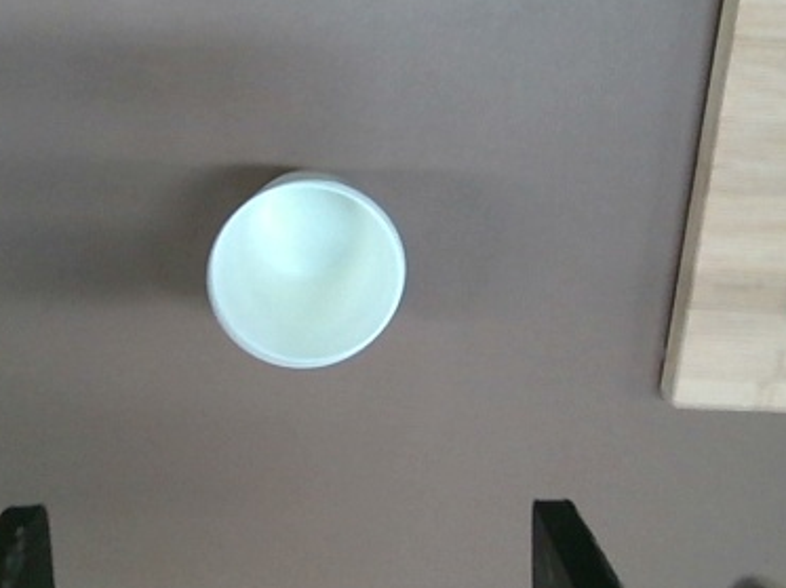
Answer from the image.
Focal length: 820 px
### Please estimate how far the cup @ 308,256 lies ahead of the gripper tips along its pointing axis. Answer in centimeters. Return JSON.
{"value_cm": 23.9}

